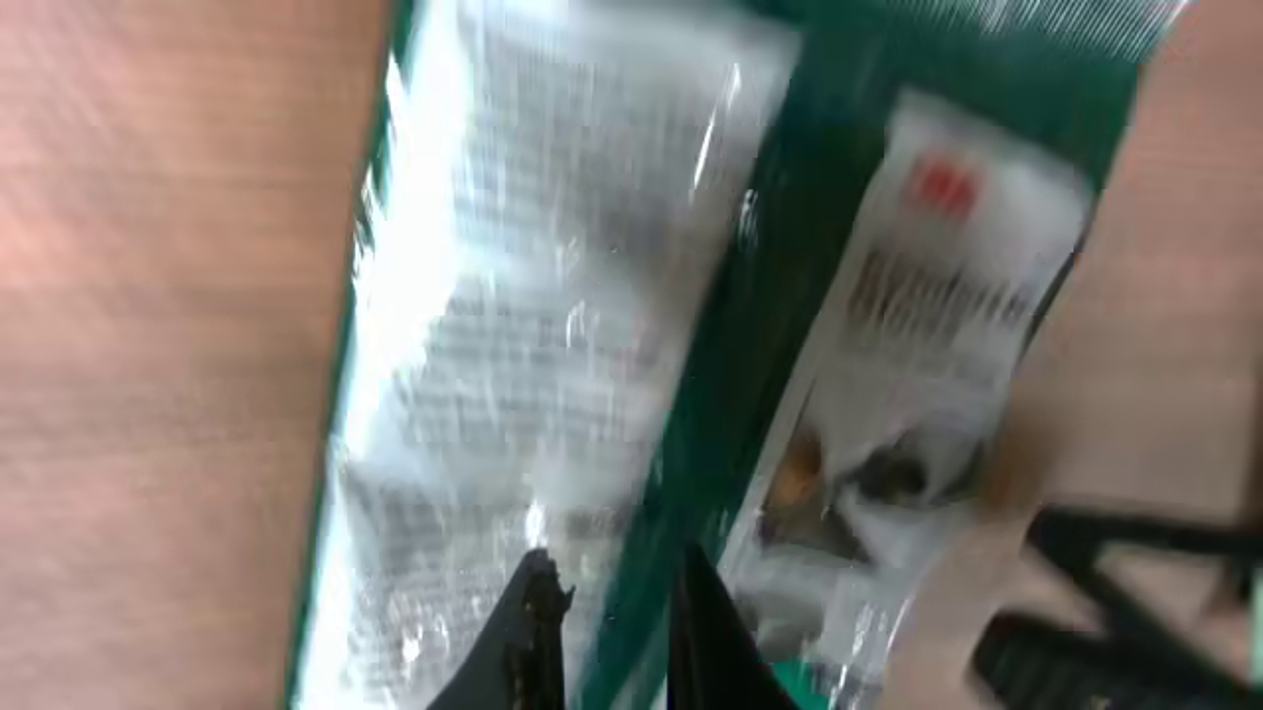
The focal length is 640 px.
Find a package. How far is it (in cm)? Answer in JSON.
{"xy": [581, 111], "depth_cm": 8.9}
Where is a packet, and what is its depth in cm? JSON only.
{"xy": [936, 156], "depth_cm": 10.2}
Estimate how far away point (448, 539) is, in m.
0.11
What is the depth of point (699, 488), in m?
0.11
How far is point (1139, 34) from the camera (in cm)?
12.3
